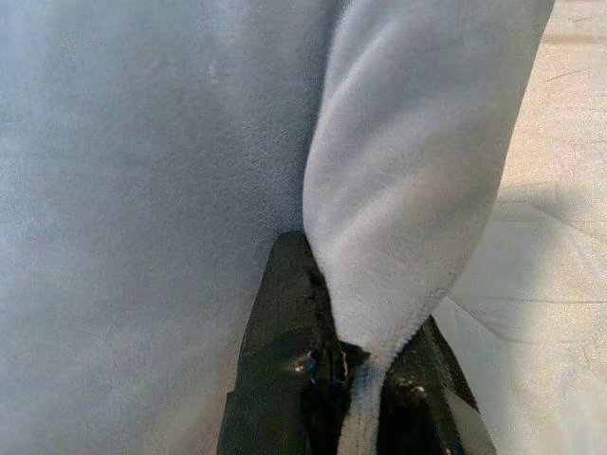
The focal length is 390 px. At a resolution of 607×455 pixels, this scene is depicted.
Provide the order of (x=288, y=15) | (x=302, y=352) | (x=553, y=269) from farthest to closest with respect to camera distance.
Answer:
(x=553, y=269) → (x=288, y=15) → (x=302, y=352)

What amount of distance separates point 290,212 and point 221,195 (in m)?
0.02

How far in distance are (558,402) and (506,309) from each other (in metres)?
0.07

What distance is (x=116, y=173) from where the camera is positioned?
92 millimetres

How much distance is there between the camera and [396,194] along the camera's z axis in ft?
0.21

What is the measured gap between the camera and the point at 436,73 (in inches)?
2.53

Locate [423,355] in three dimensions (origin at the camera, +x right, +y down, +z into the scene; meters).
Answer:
(0.019, 0.020, 0.061)

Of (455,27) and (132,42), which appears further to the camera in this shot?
(132,42)

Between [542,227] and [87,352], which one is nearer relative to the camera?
[87,352]

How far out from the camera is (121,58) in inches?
3.53

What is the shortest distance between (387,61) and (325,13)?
19mm

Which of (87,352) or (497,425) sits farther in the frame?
(497,425)

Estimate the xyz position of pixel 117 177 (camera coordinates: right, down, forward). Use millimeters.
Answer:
(-43, -12, 92)

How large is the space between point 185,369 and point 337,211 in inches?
2.09

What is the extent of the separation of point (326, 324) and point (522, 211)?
0.32m

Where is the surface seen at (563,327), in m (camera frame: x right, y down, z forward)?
(0.169, 0.065, 0.249)

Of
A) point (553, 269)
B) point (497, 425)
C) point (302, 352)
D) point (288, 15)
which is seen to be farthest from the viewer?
point (553, 269)

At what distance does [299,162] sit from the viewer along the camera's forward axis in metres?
0.09

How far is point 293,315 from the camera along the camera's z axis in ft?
0.21

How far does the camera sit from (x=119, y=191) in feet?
0.30

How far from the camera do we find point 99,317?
92 mm

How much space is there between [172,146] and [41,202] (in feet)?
0.11

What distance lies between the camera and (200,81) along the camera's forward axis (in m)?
0.09
